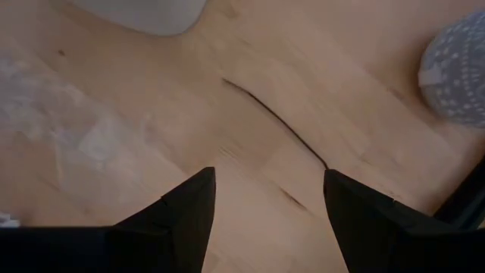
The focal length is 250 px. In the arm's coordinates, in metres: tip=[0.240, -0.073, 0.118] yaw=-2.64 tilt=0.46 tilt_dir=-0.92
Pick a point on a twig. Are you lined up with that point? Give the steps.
Twig: at (279, 118)
Going straight down, the gripper lands at: (266, 169)
Gap right in the image: about 0.012 m
Gap up in the image: about 0.049 m
Image right, in the arm's axes = (cos(yaw), sin(yaw)) = (cos(-2.64), sin(-2.64)) = (-0.877, -0.481)
Image up, in the arm's axes = (-sin(yaw), cos(yaw)) = (0.481, -0.877)
Move = gap right * image right + gap up * image up = 0.012 * (-0.877, -0.481) + 0.049 * (0.481, -0.877) = (0.013, -0.049) m
Target = tip + move = (0.240, -0.073) + (0.013, -0.049) = (0.253, -0.122) m
Length of the move = sqrt(0.013^2 + (-0.049)^2) = 0.051 m
Lined up (within 0.02 m)? 0.051 >= 0.02, so no
